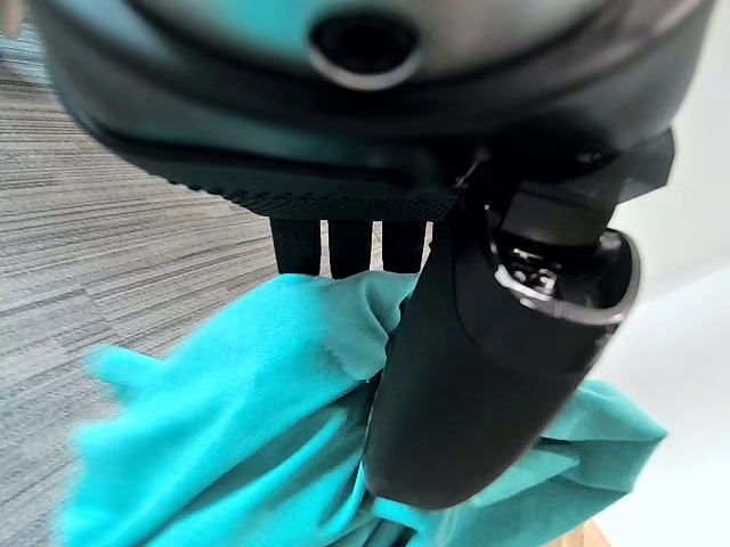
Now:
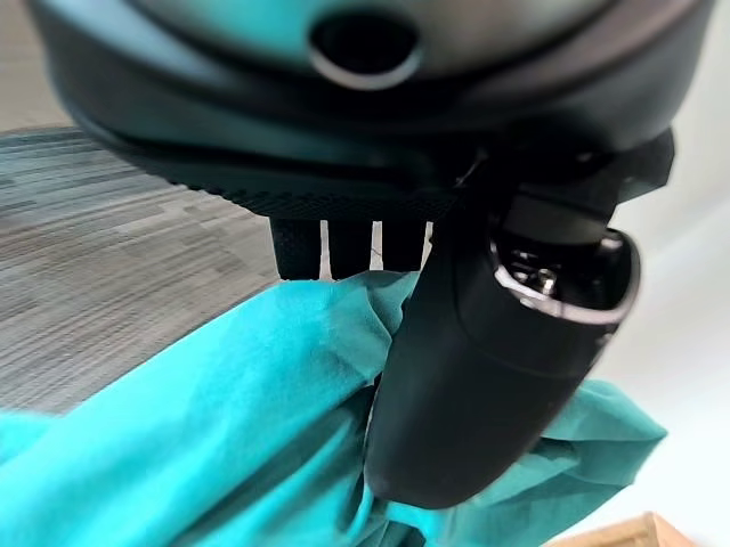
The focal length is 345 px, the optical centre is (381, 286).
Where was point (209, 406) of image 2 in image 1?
hidden
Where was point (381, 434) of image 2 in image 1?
on the gripper
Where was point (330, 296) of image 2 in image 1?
moved
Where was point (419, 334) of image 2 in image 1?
on the gripper
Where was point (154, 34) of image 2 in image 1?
on the gripper
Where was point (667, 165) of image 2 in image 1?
on the gripper
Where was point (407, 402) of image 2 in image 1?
on the gripper
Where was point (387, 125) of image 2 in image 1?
on the gripper
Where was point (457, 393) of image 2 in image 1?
on the gripper
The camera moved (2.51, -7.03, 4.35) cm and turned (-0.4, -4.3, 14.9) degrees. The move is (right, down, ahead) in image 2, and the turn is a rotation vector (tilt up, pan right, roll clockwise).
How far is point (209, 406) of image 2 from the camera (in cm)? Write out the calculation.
In image 1: hidden, so can't triangulate
Estimated depth ≈ 10.3 cm
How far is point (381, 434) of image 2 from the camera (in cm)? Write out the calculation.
In image 1: it moves with the camera, so can't triangulate
Estimated depth ≈ 8.1 cm
